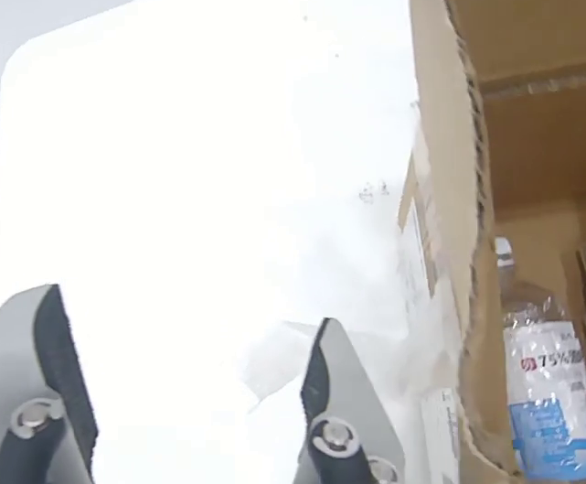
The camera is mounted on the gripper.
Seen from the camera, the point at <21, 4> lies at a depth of 140 centimetres.
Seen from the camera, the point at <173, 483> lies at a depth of 34 centimetres.
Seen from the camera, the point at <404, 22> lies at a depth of 45 centimetres.
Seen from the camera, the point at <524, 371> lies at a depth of 28 centimetres.
